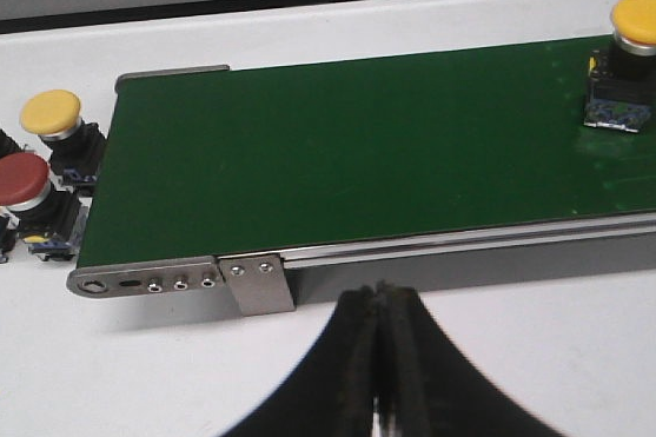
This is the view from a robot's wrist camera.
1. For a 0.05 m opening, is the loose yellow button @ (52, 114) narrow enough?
yes
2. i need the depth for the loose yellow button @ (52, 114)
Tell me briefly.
Roughly 0.374 m.
